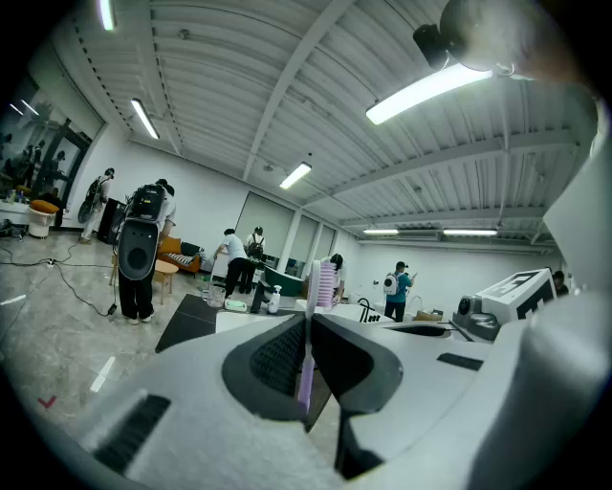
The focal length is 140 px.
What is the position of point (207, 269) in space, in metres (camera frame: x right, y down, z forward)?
(-2.579, 0.664, 3.329)

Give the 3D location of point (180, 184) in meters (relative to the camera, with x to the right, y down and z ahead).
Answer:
(-3.244, -1.543, 2.851)

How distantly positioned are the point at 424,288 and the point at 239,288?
4990mm

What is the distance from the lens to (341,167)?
2408mm

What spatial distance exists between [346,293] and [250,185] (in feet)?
16.85

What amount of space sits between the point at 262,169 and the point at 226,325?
11.411 feet

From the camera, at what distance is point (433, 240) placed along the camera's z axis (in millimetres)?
3322

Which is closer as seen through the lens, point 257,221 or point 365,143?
point 365,143

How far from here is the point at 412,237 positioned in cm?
376.7

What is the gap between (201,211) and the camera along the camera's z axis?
3.21 meters

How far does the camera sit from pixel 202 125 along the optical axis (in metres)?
1.87

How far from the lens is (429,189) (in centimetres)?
203.7

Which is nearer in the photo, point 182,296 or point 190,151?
point 182,296

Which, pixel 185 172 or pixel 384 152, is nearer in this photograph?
pixel 384 152

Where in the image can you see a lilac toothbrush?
[318,282]

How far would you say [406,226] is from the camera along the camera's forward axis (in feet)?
12.58

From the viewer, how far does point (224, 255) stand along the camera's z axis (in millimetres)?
3088

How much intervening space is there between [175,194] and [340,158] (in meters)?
3.96
